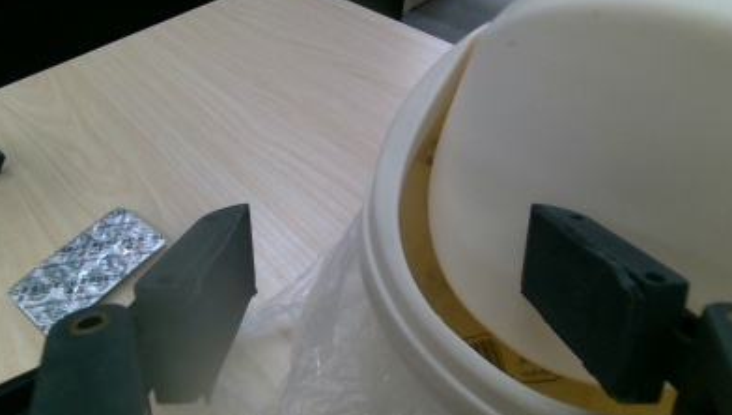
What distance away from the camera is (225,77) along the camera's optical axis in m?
0.414

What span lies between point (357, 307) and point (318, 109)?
0.204 m

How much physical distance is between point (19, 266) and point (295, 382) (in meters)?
0.214

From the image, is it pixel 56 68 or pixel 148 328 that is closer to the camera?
pixel 148 328

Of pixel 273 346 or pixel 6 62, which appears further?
pixel 6 62

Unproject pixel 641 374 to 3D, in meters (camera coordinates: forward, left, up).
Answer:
(0.071, -0.047, -0.029)

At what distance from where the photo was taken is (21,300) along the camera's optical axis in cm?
24.7

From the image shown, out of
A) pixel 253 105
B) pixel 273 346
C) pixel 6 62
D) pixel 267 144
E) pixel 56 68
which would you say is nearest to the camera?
pixel 273 346

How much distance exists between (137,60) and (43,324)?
1.022ft

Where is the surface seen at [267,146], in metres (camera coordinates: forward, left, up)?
(0.346, 0.084, 0.052)

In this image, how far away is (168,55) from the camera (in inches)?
17.43

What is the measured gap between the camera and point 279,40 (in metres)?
0.460

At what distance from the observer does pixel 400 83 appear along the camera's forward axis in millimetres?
406

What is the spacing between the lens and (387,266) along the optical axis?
0.109 m

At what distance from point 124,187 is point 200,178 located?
61mm

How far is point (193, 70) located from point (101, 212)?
7.65 inches

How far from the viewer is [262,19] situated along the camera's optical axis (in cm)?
49.2

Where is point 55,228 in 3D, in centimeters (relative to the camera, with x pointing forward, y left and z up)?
(29.2, 23.1, -1.6)

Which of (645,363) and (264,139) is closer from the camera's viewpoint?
(645,363)

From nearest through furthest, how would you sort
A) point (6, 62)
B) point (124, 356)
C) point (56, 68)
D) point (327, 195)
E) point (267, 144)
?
point (124, 356)
point (327, 195)
point (267, 144)
point (56, 68)
point (6, 62)

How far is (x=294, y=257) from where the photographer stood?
277 millimetres

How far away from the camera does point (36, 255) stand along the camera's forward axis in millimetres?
278

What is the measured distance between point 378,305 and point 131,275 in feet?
0.720
